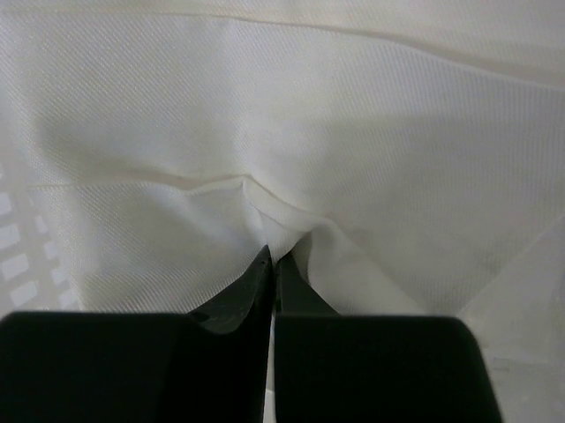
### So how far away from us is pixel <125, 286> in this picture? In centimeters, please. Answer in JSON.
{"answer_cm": 15.3}

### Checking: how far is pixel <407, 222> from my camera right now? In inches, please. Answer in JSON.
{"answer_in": 5.6}

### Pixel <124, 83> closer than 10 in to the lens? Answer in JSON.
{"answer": true}

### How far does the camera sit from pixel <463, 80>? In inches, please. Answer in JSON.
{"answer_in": 4.8}

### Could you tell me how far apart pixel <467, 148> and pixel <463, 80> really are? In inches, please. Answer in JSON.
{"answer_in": 1.0}

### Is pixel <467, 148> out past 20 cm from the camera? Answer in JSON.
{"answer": false}

